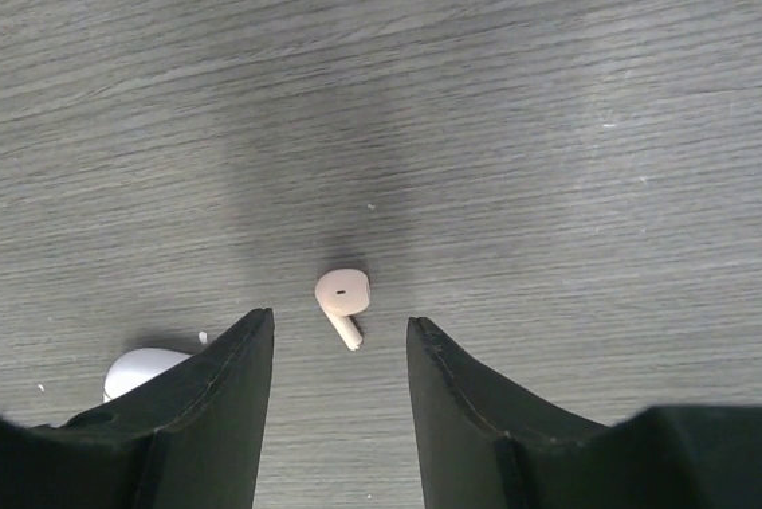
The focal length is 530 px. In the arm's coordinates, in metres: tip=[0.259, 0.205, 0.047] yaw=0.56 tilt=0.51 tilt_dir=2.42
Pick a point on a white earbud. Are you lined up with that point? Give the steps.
White earbud: at (341, 289)
Going straight down, the gripper lands at: (349, 301)
Error right in the picture ≈ -0.002 m
Error up in the picture ≈ 0.004 m
Picture right, in the arm's axes = (cos(yaw), sin(yaw)) = (cos(0.56), sin(0.56)) = (0.847, 0.531)
Picture up, in the arm's axes = (-sin(yaw), cos(yaw)) = (-0.531, 0.847)
Move = error right * picture right + error up * picture up = -0.002 * (0.847, 0.531) + 0.004 * (-0.531, 0.847) = (-0.004, 0.002) m
Target = tip + move = (0.259, 0.205) + (-0.004, 0.002) = (0.255, 0.207) m
Length of the move = sqrt((-0.004)^2 + 0.002^2) = 0.004 m
Lined up (within 0.02 m)? 0.004 < 0.02, so yes
